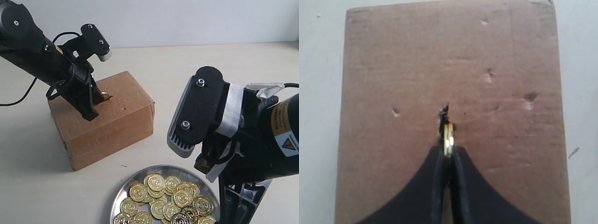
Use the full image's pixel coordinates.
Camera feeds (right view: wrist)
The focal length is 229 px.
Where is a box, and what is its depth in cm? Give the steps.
Position in the image: (393, 70)
Opposite edges: (341, 112), (562, 112)
Apparent size = 562 - 341 = 221 px
True size ≈ 13.2 cm
Distance = focal length × true size / apparent size = 229 × 13.2 / 221 = 13.7 cm
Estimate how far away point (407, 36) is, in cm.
14.6
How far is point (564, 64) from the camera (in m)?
0.231
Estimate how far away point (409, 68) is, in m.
0.143
